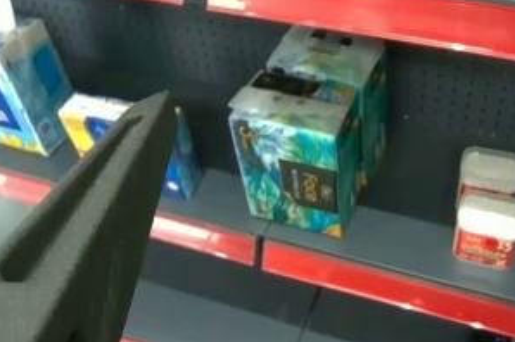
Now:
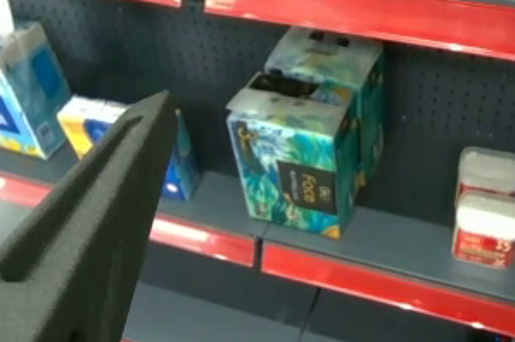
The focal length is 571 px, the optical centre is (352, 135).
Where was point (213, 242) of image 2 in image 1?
[214, 240]
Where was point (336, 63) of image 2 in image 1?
[338, 61]
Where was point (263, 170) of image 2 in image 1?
[264, 168]
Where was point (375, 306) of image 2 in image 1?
[376, 306]
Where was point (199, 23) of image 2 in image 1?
[201, 21]
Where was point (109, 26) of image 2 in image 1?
[111, 24]
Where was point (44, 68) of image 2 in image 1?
[45, 65]
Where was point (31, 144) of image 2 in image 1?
[32, 140]
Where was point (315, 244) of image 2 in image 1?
[316, 243]
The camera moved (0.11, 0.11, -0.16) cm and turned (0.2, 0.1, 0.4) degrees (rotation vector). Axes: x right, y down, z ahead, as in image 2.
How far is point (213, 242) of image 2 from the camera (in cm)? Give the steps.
Match in image 1: (214, 240)
Lens distortion: small
Corrected for the turn = (214, 240) rotated by (-0.2, -0.1, -0.4) degrees = (214, 243)
Parallax in x = 214 − 213 = 1 px, too small to triangulate
Depth ≈ 73.9 cm
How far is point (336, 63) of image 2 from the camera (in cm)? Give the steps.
Match in image 1: (338, 61)
Lens distortion: small
Corrected for the turn = (338, 61) rotated by (-0.2, -0.1, -0.4) degrees = (337, 63)
Parallax in x = 337 − 336 = 1 px, too small to triangulate
Depth ≈ 70.8 cm
